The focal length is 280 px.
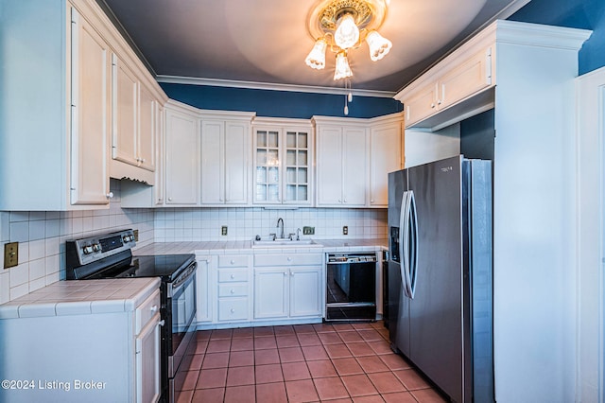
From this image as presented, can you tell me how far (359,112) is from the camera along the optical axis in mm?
3805

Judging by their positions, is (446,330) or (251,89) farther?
(251,89)

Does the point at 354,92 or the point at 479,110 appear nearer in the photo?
the point at 479,110

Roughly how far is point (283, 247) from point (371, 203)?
1.22 m

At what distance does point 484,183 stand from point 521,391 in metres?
1.29

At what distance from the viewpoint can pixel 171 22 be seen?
7.63 ft

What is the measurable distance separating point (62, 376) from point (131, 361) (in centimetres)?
29

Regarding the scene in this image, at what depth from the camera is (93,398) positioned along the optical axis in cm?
137

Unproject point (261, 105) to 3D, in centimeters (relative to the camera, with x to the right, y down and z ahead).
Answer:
(-52, -120, 357)

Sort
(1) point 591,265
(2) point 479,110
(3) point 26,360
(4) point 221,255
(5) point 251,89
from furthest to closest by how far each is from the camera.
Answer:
(5) point 251,89
(4) point 221,255
(2) point 479,110
(1) point 591,265
(3) point 26,360

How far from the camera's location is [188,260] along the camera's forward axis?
2406mm

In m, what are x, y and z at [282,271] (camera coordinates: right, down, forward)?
(-0.22, 0.76, 3.06)

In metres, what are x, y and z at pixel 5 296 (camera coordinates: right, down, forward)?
(-1.41, 0.45, 1.35)

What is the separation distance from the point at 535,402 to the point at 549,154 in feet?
5.04

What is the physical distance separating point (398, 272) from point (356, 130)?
1.80 metres

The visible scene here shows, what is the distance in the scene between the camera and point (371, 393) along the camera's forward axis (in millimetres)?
2047

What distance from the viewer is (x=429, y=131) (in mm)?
2768

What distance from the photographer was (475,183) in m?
1.75

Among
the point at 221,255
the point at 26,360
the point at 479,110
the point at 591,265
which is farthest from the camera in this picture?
the point at 221,255

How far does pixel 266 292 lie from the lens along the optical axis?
3.04m

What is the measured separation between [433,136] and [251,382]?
105 inches

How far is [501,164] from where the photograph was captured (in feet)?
5.74
